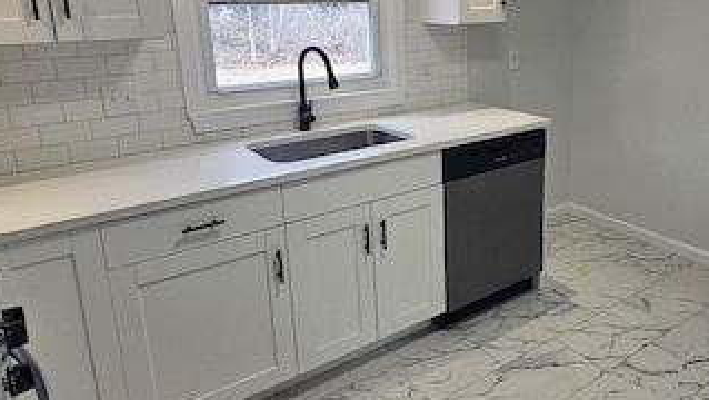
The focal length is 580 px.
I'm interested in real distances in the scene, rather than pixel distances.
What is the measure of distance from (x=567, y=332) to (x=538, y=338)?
149 mm

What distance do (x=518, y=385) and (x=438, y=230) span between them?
28.2 inches

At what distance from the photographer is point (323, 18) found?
2834 millimetres

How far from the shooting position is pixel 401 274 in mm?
2534

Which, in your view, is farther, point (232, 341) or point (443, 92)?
point (443, 92)

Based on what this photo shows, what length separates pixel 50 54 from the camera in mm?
2293

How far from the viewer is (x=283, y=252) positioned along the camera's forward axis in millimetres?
2242

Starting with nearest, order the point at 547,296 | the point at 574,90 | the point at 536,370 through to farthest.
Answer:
1. the point at 536,370
2. the point at 547,296
3. the point at 574,90

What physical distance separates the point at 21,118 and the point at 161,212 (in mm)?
708

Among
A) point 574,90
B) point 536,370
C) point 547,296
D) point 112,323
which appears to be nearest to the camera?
point 112,323

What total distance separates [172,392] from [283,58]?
4.77 ft

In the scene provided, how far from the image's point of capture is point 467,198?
2585 millimetres

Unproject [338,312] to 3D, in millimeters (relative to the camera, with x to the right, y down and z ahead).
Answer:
(-32, 433, 2433)

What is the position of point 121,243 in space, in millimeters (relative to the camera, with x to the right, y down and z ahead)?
(-671, 115, 1985)

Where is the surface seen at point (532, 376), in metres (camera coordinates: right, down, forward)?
(0.75, 0.73, 2.39)

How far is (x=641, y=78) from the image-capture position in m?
3.17

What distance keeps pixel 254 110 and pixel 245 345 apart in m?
1.02

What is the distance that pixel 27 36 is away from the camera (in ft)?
6.63

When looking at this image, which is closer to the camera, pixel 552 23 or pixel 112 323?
pixel 112 323

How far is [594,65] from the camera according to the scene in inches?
136

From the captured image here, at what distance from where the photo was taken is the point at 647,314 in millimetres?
2681

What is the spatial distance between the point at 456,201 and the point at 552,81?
5.11 ft

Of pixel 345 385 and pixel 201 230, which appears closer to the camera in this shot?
pixel 201 230
